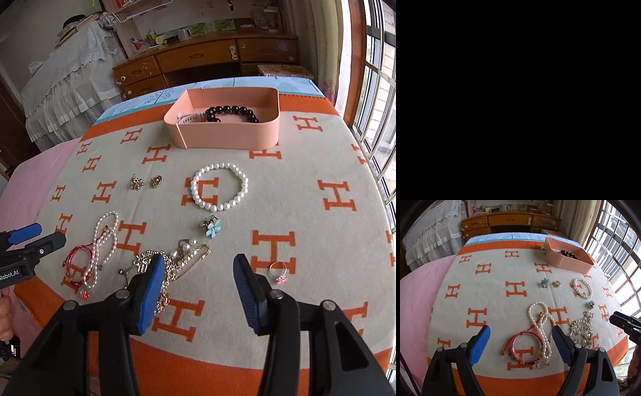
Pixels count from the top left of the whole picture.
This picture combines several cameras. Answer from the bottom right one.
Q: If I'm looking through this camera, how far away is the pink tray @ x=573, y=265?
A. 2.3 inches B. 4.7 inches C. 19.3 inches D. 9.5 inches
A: D.
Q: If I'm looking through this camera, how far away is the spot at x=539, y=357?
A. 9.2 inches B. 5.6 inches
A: B.
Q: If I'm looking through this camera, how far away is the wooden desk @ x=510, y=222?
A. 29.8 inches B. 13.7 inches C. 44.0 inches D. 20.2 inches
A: A.
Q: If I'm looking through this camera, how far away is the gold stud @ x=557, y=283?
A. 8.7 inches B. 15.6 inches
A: A.
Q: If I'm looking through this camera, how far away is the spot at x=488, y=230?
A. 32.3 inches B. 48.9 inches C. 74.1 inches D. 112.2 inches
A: A.
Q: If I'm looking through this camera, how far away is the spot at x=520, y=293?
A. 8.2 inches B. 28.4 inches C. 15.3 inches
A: A.
